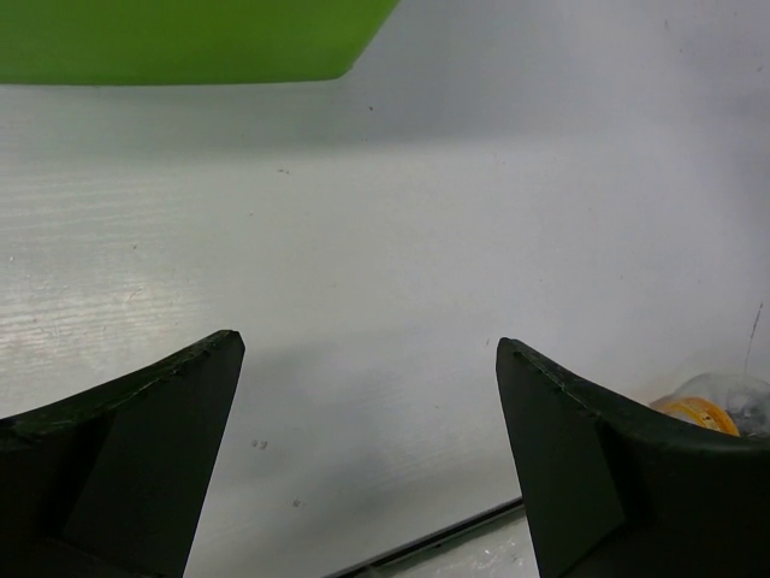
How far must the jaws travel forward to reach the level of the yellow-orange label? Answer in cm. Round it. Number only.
7
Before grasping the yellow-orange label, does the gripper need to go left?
no
